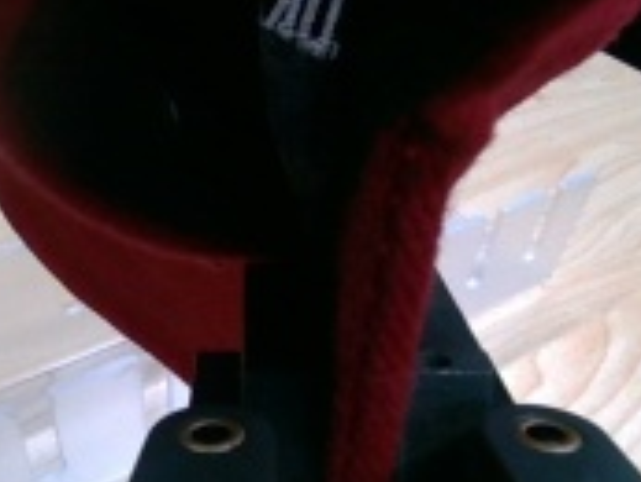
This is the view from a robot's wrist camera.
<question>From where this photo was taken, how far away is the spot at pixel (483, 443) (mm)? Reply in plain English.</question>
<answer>I'd estimate 76 millimetres.</answer>
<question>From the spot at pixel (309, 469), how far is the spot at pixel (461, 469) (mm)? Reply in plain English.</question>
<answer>About 15 millimetres.</answer>
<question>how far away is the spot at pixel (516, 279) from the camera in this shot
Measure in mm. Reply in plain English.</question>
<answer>About 473 millimetres.</answer>
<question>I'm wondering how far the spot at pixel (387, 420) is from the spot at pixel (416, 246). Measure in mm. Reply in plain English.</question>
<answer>17 millimetres or so.</answer>
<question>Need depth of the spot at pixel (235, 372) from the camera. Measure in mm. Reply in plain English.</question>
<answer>It's about 92 millimetres away.</answer>
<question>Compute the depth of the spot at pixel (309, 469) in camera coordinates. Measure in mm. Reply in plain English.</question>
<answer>80 millimetres, roughly.</answer>
